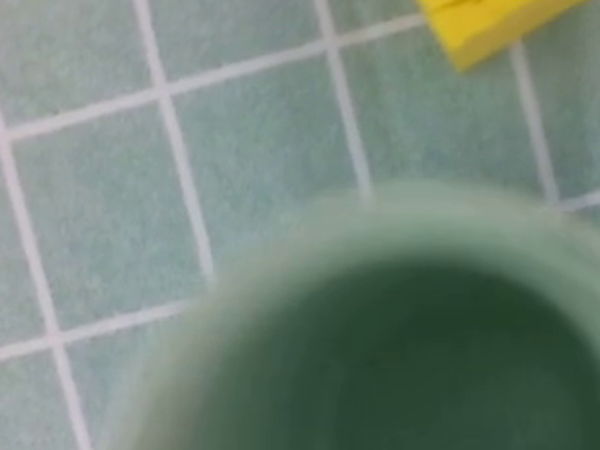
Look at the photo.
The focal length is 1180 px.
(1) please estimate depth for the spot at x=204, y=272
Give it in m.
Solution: 0.271 m.
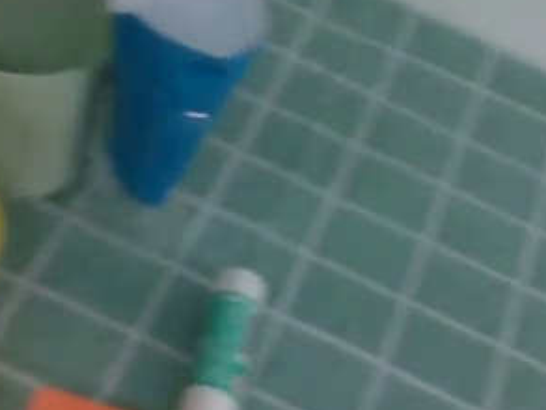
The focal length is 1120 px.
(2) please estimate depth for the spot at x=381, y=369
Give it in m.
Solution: 0.485 m.
